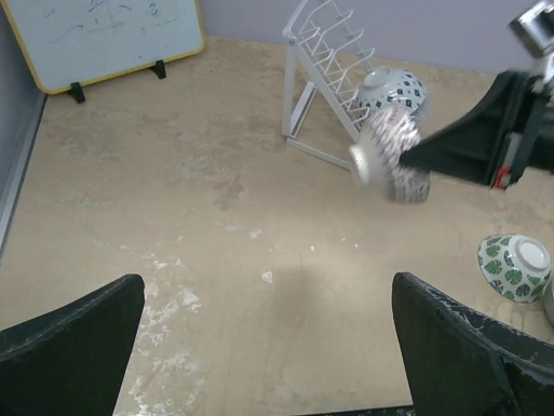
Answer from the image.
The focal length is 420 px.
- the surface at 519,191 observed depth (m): 0.790
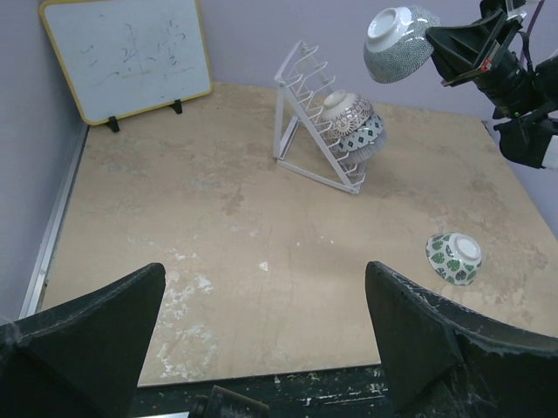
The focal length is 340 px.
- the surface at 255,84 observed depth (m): 0.907
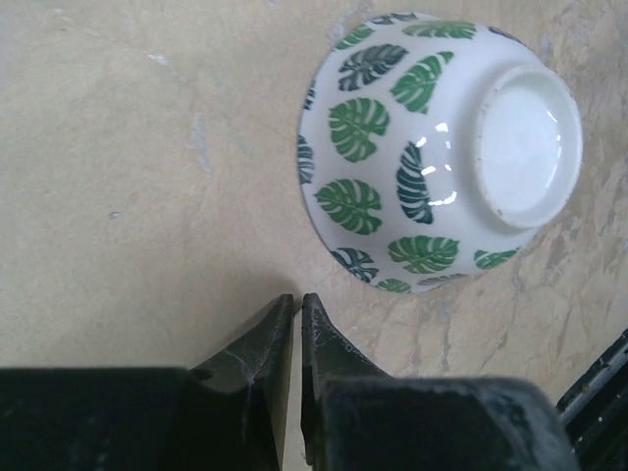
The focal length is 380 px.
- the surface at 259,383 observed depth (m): 0.069
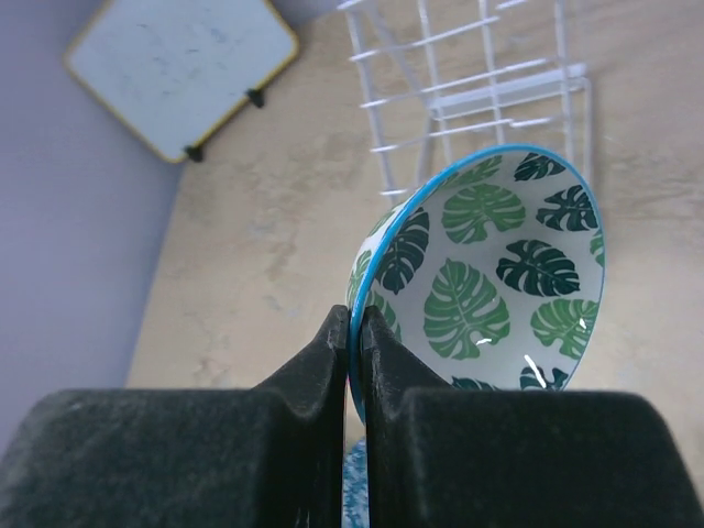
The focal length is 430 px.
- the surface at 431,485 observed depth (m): 0.031
